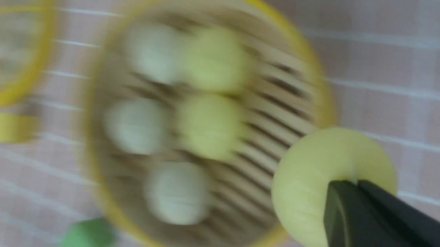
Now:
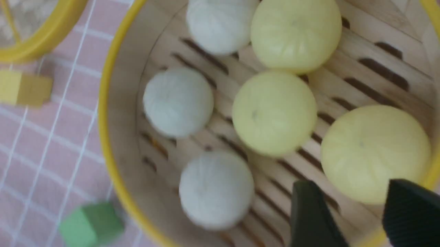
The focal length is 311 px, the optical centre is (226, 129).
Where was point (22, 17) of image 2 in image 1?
out of view
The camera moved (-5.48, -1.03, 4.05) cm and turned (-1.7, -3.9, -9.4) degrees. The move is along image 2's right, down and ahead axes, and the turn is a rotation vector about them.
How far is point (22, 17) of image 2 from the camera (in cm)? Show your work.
Same point in image 1: out of view, so can't triangulate
Estimated depth ≈ 34.4 cm
